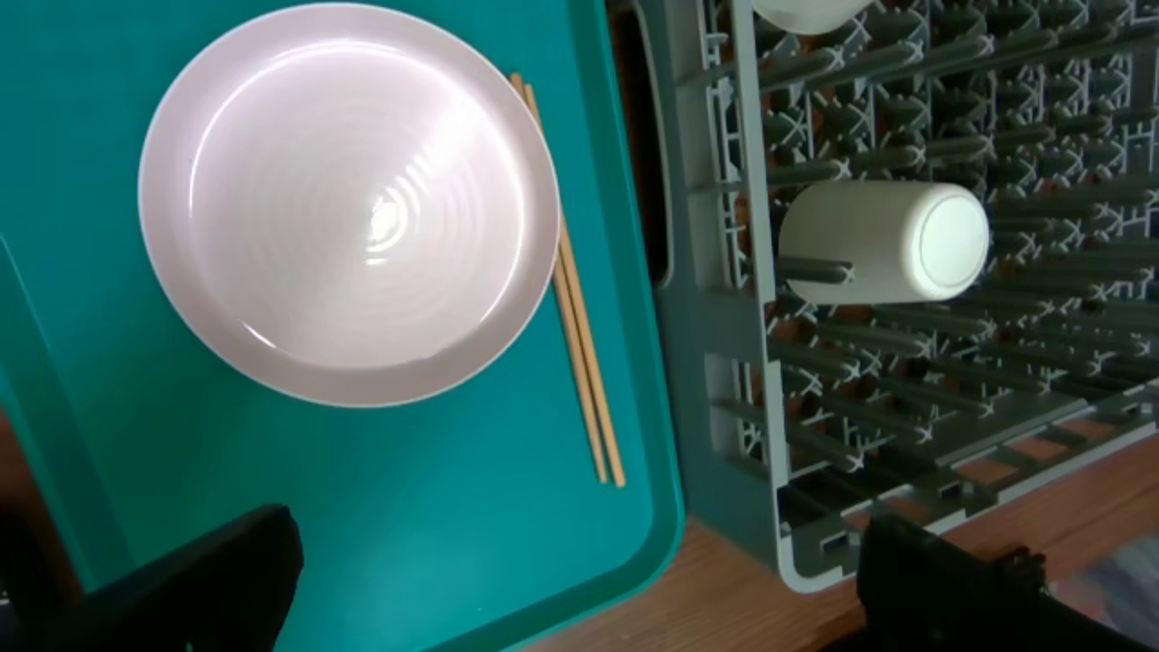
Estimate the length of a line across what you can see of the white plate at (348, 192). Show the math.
Real size ≈ 18.5 cm
Edges: (140, 204), (558, 204)
Size in the image = 558 - 140 = 418 px
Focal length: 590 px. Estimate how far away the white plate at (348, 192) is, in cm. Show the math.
Distance = focal length × real size / size in the image = 590 × 18.5 / 418 = 26.1 cm
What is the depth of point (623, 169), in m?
0.327
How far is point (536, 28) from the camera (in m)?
0.310
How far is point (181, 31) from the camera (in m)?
0.255
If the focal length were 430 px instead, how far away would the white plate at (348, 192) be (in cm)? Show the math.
Distance = focal length × real size / size in the image = 430 × 18.5 / 418 = 19.0 cm
